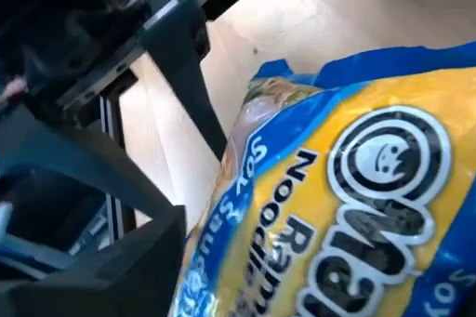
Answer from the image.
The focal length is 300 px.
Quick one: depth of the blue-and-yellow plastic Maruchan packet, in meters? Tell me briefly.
About 0.063 m from the camera.
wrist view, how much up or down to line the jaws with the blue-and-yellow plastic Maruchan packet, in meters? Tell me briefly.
Nudge it 0.045 m up.
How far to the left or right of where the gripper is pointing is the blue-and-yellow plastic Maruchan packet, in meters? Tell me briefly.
0.020 m to the right, roughly.
